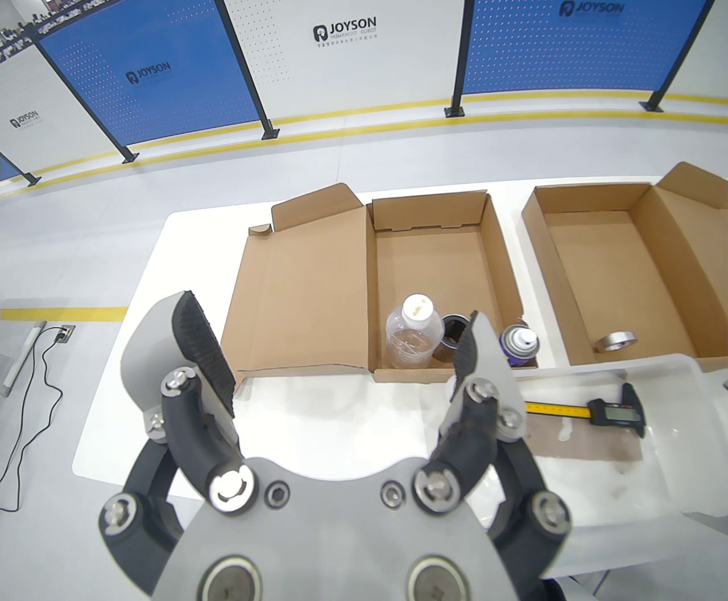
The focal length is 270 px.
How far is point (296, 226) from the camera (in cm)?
55.7
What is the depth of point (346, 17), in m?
1.580
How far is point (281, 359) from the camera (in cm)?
43.1
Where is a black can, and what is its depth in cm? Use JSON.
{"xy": [453, 332], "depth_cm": 38.0}
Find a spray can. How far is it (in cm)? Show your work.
Location: (518, 344)
Edge pixels: (512, 325), (528, 361)
Size in the image = √((528 - 512)² + (361 - 325)²) = 39 px
True size ≈ 4.7 cm
Distance from the camera = focal length × true size / size in the image = 270 × 4.7 / 39 = 32.5 cm
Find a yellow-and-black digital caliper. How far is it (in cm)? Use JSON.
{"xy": [591, 410], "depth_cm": 34.7}
